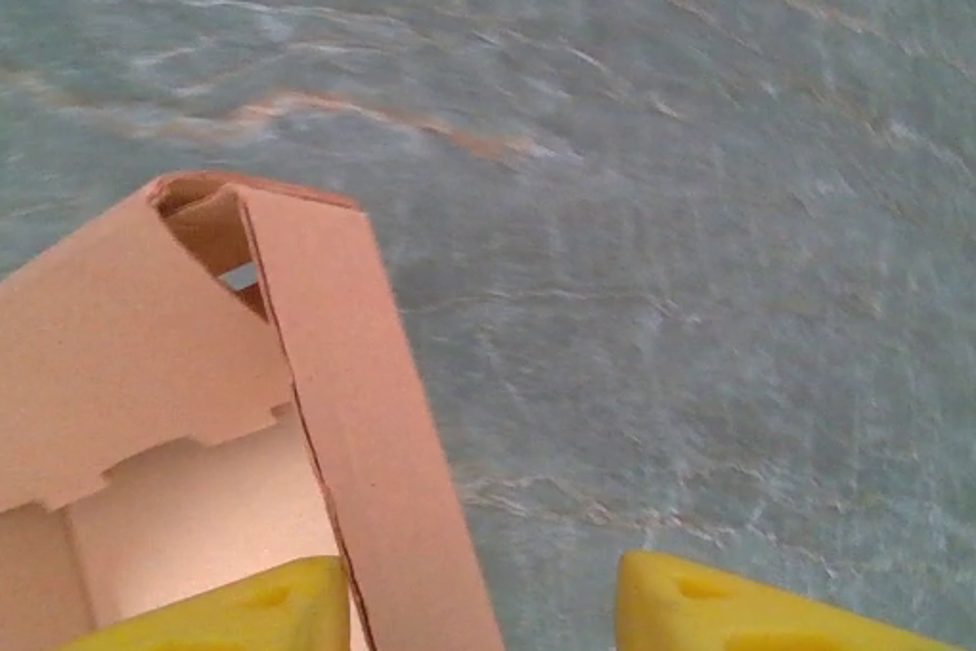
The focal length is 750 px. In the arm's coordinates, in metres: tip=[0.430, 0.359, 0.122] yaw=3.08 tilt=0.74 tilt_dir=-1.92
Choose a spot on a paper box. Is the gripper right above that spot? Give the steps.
Paper box: at (69, 368)
Where the gripper would land: (380, 540)
Gap right in the image ~ -0.061 m
Gap up in the image ~ 0.030 m
Image right, in the arm's axes = (cos(yaw), sin(yaw)) = (cos(3.08), sin(3.08)) = (-0.998, 0.062)
Image up, in the arm's axes = (-sin(yaw), cos(yaw)) = (-0.062, -0.998)
Move = gap right * image right + gap up * image up = -0.061 * (-0.998, 0.062) + 0.030 * (-0.062, -0.998) = (0.059, -0.034) m
Goal = tip + move = (0.430, 0.359) + (0.059, -0.034) = (0.489, 0.325) m
Length of the move = sqrt(0.059**2 + (-0.034)**2) = 0.068 m
Lined up (within 0.02 m)? 0.068 >= 0.02, so no
